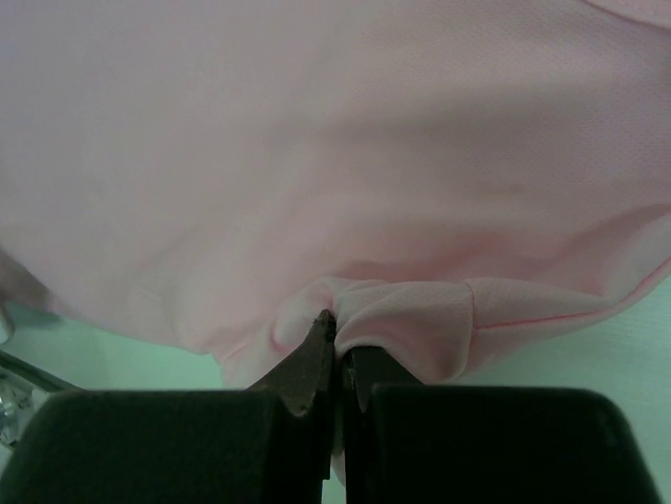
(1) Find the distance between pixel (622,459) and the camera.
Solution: From the lens, pixel (622,459) is about 0.031m away.
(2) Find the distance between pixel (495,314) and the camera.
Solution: From the lens, pixel (495,314) is about 0.132m away.
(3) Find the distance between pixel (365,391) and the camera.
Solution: From the lens, pixel (365,391) is about 0.077m away.
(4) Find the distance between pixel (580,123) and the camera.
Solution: From the lens, pixel (580,123) is about 0.127m away.
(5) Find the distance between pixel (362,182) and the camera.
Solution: From the lens, pixel (362,182) is about 0.170m away.
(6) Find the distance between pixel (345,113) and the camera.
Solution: From the lens, pixel (345,113) is about 0.165m away.
